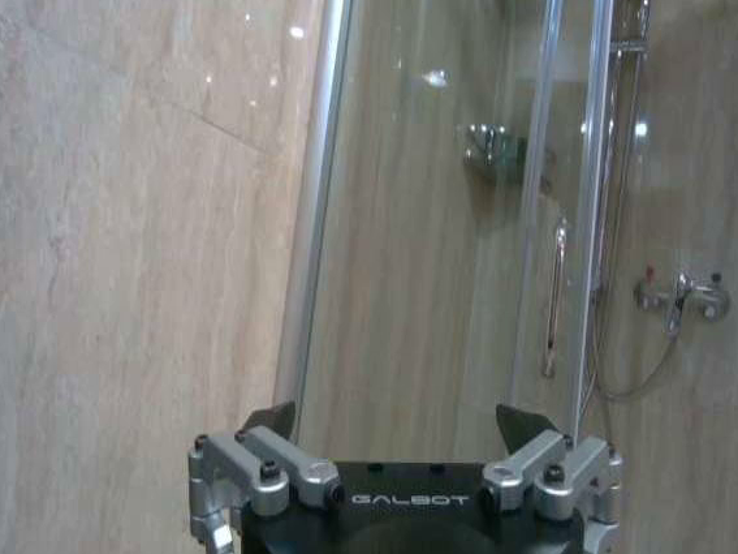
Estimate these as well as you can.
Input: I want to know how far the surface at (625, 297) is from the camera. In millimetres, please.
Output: 1116 millimetres.
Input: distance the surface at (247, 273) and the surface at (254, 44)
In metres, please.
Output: 0.235 metres.
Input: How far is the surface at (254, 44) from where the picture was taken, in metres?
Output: 0.578 metres.
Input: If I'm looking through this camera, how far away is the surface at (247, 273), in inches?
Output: 24.0 inches.
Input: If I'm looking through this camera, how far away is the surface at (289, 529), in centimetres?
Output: 11.7 centimetres.
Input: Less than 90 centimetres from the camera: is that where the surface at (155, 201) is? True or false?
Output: True.
